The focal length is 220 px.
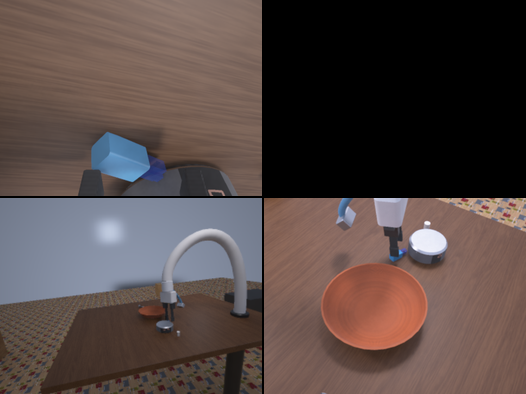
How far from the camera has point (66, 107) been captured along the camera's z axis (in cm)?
9.5

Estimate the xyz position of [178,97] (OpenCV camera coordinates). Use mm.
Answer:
(22, 0, 100)

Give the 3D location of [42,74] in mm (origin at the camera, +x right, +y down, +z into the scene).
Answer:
(-33, -9, 83)

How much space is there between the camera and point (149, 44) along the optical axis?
81 mm

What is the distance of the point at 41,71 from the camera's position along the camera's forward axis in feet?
0.270

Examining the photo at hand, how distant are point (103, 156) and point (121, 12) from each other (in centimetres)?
6.2

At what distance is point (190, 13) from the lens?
2.98 inches

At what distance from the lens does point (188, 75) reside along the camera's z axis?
93 mm

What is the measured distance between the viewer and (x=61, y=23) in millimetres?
72

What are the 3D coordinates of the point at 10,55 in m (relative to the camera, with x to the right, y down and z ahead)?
(-0.042, -0.015, 0.077)

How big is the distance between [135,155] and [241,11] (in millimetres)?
77

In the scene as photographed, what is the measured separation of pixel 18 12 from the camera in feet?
0.224

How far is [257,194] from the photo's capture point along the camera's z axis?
0.187m

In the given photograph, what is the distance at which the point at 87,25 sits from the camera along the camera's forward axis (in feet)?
0.242
